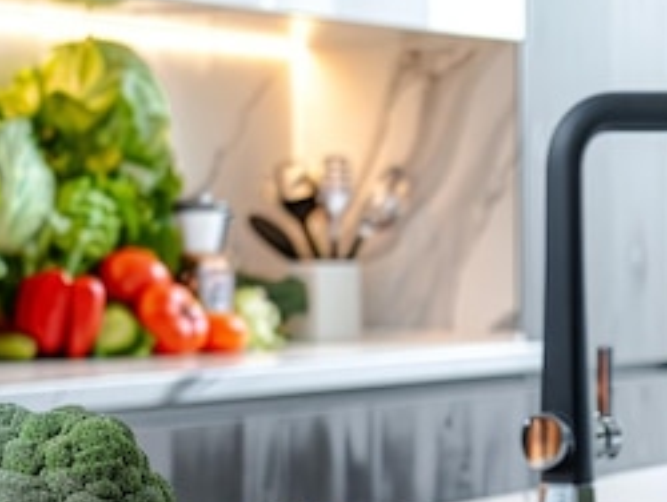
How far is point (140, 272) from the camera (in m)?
4.25
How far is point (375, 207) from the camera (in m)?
4.98
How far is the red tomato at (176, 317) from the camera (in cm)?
421.1
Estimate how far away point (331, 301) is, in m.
4.83
